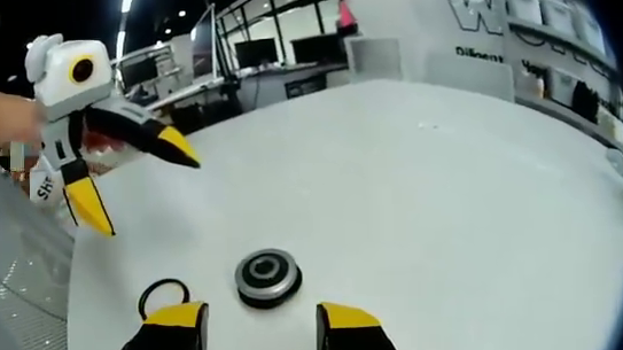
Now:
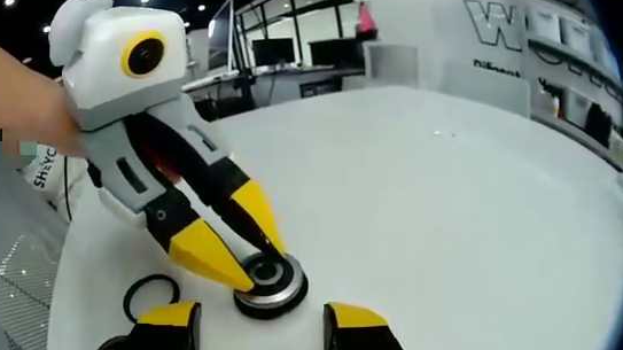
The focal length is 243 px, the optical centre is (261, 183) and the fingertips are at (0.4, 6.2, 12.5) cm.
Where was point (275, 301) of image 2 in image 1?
[273, 292]
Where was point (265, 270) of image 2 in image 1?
[263, 265]
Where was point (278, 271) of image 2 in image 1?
[275, 266]
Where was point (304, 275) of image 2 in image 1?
[298, 269]
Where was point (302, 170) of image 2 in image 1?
[291, 171]
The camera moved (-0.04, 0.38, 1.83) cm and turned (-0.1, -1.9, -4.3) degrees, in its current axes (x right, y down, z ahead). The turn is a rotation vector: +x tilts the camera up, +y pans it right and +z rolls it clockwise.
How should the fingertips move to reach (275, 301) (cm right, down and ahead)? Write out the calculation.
Same point in image 1: (273, 292)
Lens distortion: small
With the camera's turn undone = (273, 292) rotated by (0.1, 1.9, 4.3) degrees = (273, 293)
Shift in y = 293 - 301 = -8 px, too small to triangulate
Estimated depth ≈ 11.6 cm
Right of the camera ≈ 0.7 cm
Down from the camera ≈ 6.1 cm
From the fingertips = (right, down, depth) - fingertips = (0.7, 6.1, 11.6) - (0.4, 6.2, 12.5) = (0.3, -0.1, -0.9) cm
Would closing now pinch that exact spot? yes
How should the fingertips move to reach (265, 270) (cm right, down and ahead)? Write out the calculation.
Same point in image 1: (263, 265)
Lens distortion: small
With the camera's turn undone = (263, 265) rotated by (0.1, 1.9, 4.3) degrees = (265, 265)
Shift in y = 265 - 270 = -5 px, too small to triangulate
Estimated depth ≈ 13.3 cm
Right of the camera = (x - centre x) × depth / focal length = (265 - 261) × 13.3 / 243 = 0.2 cm
Down from the camera = (y - centre y) × depth / focal length = (270 - 183) × 13.3 / 243 = 4.8 cm
From the fingertips = (right, down, depth) - fingertips = (0.2, 4.8, 13.3) - (0.4, 6.2, 12.5) = (-0.2, -1.4, 0.8) cm
Would closing now pinch that exact spot? maybe
